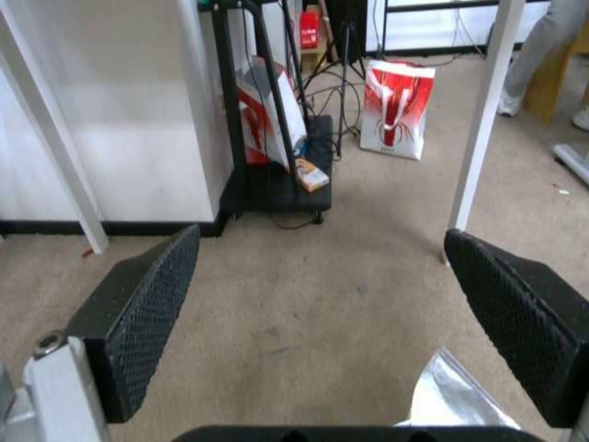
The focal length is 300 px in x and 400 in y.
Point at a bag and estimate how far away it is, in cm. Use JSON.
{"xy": [397, 91], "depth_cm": 130.3}
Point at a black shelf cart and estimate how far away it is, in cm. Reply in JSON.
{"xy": [258, 188], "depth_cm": 116.5}
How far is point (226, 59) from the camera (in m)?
0.947
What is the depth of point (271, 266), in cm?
99.1
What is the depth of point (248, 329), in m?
0.828
